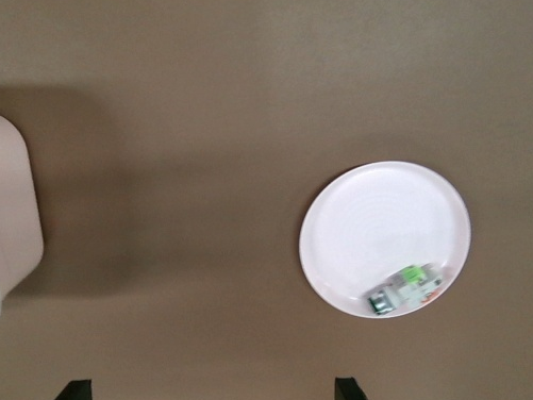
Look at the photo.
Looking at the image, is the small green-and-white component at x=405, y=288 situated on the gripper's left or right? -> right
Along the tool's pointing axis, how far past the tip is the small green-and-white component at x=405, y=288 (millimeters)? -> 286
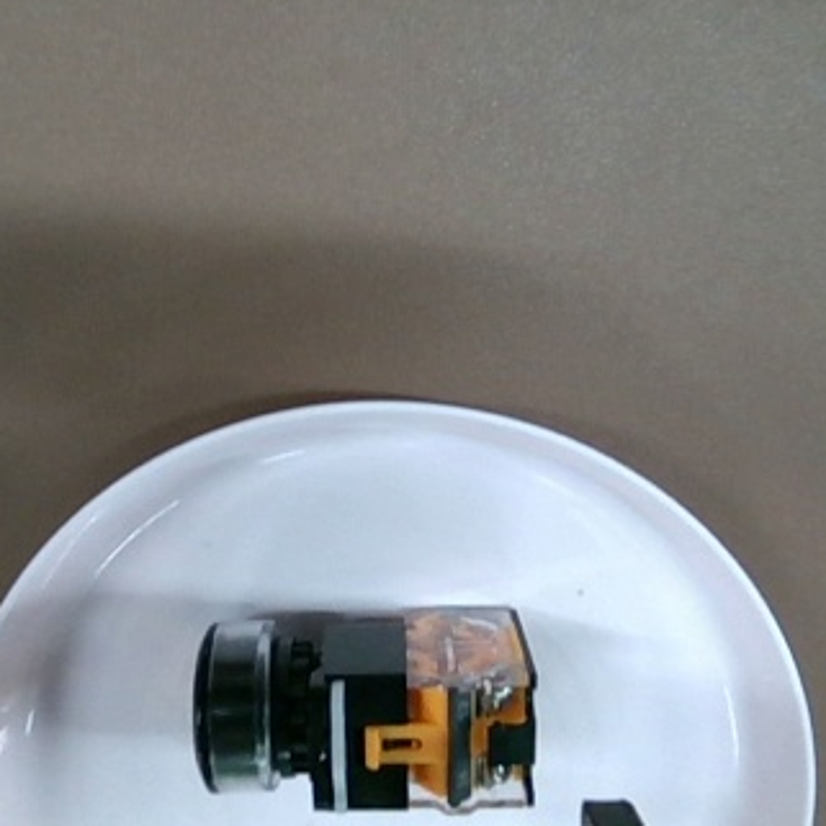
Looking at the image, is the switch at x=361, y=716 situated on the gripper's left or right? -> right
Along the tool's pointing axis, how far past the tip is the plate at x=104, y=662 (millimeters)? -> 59
